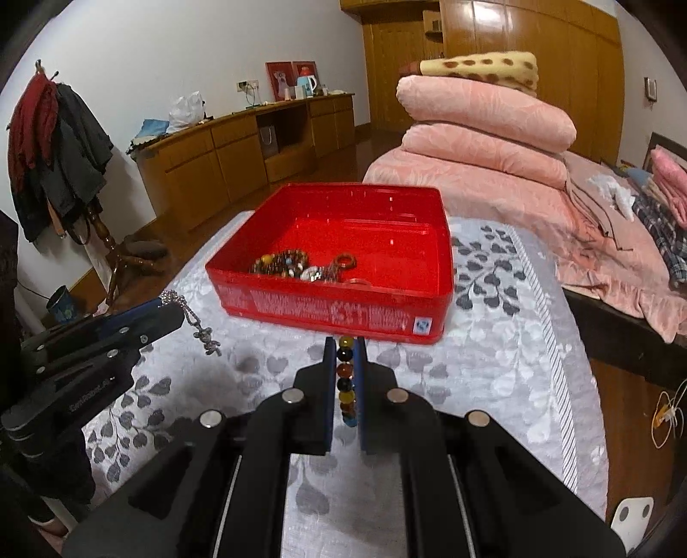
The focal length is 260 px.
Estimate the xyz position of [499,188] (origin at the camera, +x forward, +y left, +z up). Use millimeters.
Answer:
(662, -466, 281)

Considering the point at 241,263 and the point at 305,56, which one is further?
the point at 305,56

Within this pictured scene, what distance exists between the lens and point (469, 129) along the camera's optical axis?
28.17 inches

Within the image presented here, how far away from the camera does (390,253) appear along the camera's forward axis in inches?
14.02

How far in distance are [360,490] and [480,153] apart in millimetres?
933

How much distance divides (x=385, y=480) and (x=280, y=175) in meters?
2.061

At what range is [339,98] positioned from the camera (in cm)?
216.7

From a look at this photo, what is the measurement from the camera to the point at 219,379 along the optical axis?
0.227 meters

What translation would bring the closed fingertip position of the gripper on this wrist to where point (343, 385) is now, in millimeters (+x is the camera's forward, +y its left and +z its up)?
(-15, 2, -11)

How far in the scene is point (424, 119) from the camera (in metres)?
0.808

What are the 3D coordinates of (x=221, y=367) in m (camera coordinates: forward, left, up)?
(0.238, 0.125, -0.087)

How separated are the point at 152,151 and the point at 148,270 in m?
0.710

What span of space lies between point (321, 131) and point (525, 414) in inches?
97.95

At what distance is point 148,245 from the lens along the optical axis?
4.275 ft

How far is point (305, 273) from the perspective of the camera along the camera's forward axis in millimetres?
319

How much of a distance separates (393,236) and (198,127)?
4.908 ft

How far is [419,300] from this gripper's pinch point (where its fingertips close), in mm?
97

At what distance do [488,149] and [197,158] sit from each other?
151.1 centimetres

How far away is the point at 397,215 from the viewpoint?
0.400 meters

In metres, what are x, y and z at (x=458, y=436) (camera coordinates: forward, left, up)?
(0.061, -0.033, -0.044)

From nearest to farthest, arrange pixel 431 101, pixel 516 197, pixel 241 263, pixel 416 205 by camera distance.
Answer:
pixel 241 263 < pixel 416 205 < pixel 516 197 < pixel 431 101

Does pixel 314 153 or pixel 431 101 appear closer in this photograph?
pixel 431 101

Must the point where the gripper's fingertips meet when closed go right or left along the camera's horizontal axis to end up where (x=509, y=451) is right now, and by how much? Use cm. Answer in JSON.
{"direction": "right", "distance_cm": 4.1}

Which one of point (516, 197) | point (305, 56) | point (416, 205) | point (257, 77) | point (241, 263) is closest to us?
point (241, 263)

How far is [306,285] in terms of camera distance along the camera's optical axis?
0.222 metres

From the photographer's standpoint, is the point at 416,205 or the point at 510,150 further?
the point at 510,150

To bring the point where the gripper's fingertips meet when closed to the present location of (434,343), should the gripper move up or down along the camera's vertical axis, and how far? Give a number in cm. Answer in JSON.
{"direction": "down", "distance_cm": 2.3}
